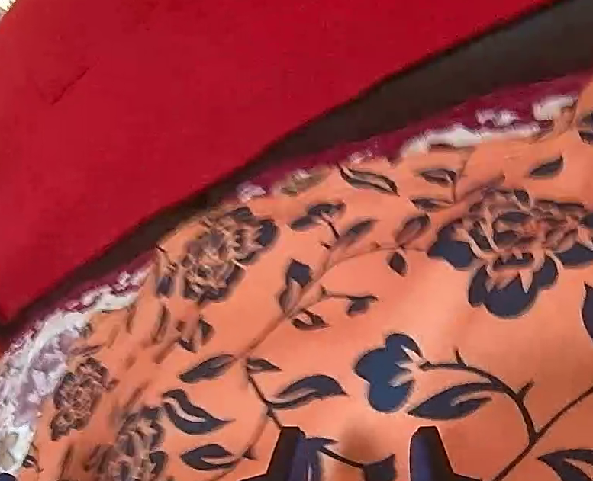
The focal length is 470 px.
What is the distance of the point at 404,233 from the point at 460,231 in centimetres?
2.5

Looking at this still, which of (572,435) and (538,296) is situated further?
(538,296)

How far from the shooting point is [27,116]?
63.3cm

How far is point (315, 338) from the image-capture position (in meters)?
0.17

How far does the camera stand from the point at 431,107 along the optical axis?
37.6 cm

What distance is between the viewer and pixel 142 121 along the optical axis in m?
0.53

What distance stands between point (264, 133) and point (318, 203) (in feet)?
0.81

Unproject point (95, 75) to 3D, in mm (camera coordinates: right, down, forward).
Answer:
(-266, -224, 555)

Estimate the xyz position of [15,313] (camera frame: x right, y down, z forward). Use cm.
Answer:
(-49.5, 10.7, 71.1)

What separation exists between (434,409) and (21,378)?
0.47 metres

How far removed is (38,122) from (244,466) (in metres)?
0.66

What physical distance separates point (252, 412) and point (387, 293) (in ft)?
0.22

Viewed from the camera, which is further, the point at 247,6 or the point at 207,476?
the point at 247,6

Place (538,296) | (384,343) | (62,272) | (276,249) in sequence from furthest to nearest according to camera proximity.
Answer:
1. (62,272)
2. (276,249)
3. (384,343)
4. (538,296)

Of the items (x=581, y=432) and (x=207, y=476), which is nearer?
(x=581, y=432)

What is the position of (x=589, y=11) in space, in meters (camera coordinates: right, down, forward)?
(0.225, -0.198, 0.294)

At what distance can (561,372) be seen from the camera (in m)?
0.11

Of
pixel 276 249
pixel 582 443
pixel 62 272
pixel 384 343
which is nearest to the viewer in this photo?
pixel 582 443

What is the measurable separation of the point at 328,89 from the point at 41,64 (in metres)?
0.48

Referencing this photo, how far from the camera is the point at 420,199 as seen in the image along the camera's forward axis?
0.20m

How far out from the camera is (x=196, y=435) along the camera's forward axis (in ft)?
0.56

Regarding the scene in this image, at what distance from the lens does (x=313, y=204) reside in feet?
0.76

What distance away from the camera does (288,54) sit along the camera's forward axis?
43.0cm
